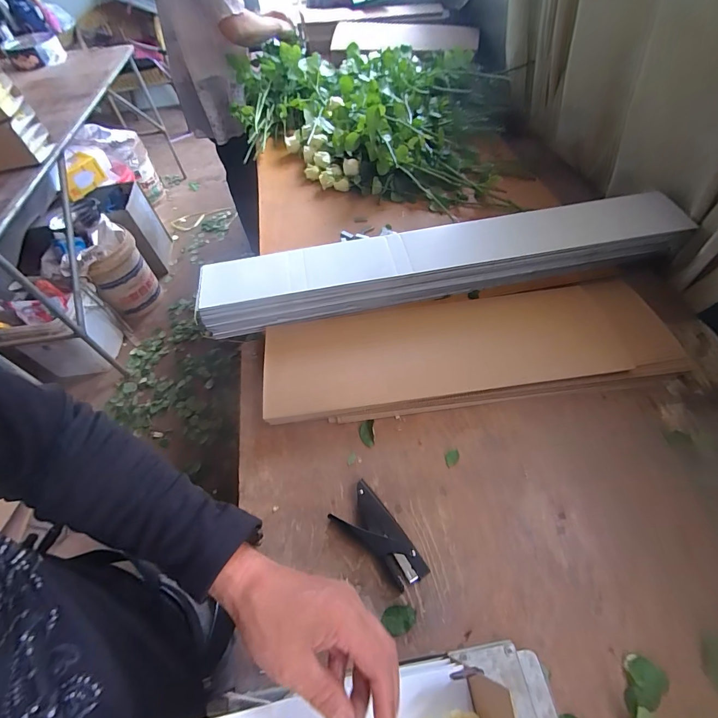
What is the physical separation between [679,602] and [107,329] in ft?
6.23

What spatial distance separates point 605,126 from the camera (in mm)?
930

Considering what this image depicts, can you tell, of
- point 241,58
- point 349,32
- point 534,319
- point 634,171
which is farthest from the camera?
point 349,32

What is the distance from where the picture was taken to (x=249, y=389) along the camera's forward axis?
0.70 meters

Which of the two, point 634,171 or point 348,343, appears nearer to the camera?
point 348,343

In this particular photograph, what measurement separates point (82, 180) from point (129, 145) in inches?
17.11

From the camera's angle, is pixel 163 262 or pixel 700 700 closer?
pixel 700 700

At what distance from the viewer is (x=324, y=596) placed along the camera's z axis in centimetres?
27.7

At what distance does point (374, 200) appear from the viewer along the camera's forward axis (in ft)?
3.33

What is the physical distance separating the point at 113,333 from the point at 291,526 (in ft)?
4.84

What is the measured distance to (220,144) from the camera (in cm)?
138.6

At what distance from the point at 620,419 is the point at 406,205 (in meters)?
0.72

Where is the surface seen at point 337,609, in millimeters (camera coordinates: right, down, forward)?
(-16, 185, 272)

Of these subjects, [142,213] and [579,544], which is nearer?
[579,544]

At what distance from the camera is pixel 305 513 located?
56.4 cm

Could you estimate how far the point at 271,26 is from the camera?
125.7 cm

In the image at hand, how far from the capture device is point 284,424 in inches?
25.74

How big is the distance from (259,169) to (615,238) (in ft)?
3.29

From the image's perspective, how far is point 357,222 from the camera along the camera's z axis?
97.1 centimetres

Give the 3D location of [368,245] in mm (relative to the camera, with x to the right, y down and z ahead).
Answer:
(19, -238, 768)

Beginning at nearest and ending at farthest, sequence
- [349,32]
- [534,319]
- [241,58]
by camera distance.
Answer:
[534,319] < [241,58] < [349,32]

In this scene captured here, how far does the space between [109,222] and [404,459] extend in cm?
165.3

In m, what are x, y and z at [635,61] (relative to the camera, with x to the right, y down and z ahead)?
(0.607, -0.652, 0.806)
